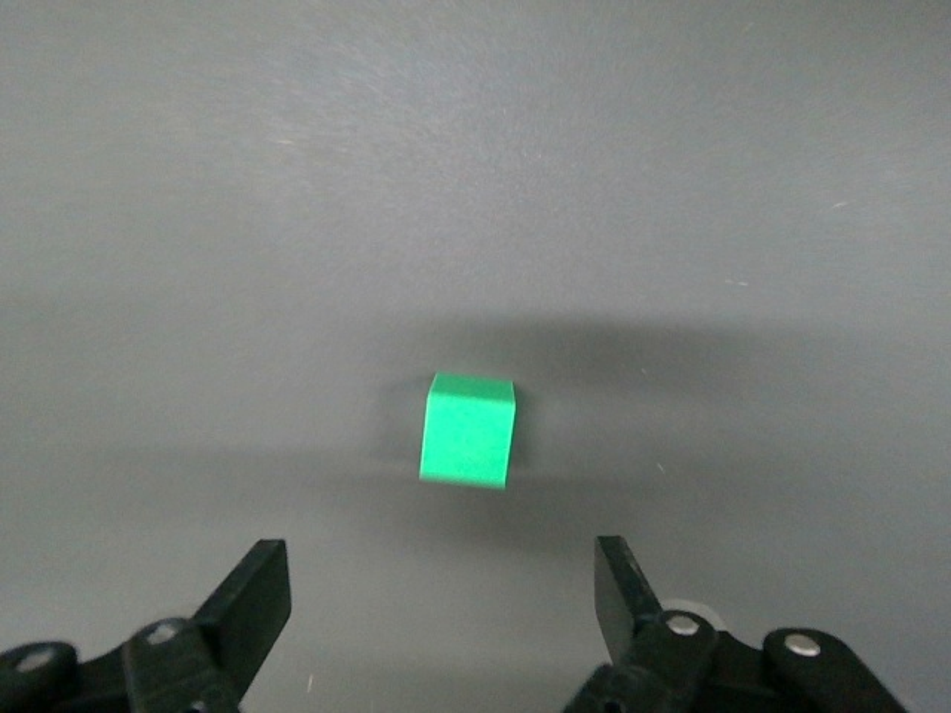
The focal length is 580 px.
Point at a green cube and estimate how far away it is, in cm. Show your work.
Pixel: (470, 409)
Edges: (425, 425), (511, 435)
Size in pixels = √((511 − 425)² + (435 − 425)²) = 87 px
Real size ≈ 3.3 cm
Depth = focal length × real size ÷ size in pixels = 580 × 3.3 ÷ 87 = 22.0 cm
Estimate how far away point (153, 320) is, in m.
0.255
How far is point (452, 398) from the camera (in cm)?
21.7
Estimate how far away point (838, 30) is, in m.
0.224
